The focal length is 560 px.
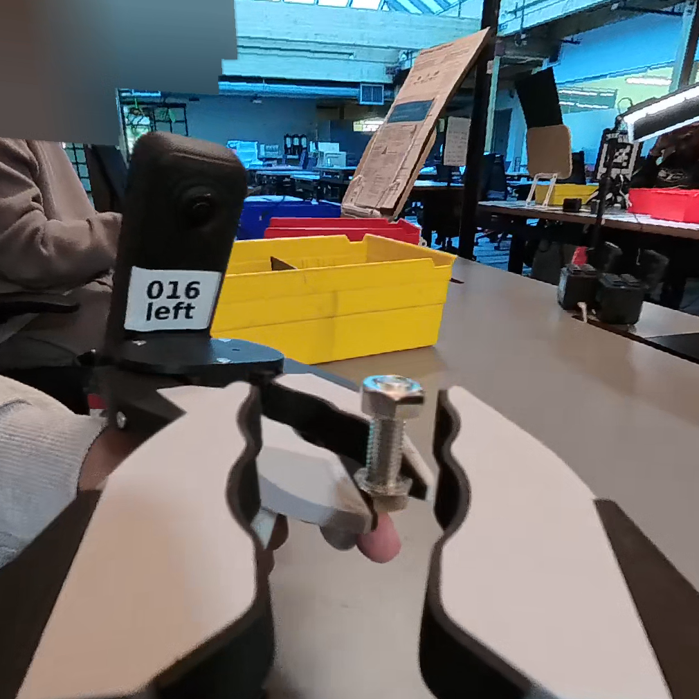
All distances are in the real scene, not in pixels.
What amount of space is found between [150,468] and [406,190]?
1.29 meters

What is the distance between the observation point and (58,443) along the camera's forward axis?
10.02 inches

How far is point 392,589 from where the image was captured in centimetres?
26.9

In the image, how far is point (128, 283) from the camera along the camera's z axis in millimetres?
238

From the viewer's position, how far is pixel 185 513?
0.09 meters

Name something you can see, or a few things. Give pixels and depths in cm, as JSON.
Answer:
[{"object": "bolt", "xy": [387, 434], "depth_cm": 14.9}, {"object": "nut", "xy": [383, 488], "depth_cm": 15.2}]

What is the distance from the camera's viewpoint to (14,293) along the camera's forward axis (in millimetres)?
980

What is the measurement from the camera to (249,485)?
0.10 meters

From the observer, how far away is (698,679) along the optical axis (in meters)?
0.06

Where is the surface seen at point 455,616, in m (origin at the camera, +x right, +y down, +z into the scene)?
(0.014, 0.035, 0.069)

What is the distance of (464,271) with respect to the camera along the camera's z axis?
1165 millimetres

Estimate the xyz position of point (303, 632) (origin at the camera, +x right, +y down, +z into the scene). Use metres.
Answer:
(-0.021, 0.132, 0.241)
